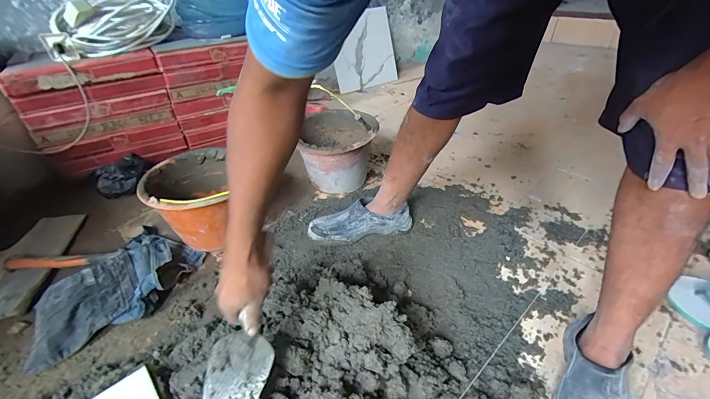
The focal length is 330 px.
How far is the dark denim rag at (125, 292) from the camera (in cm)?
76.0
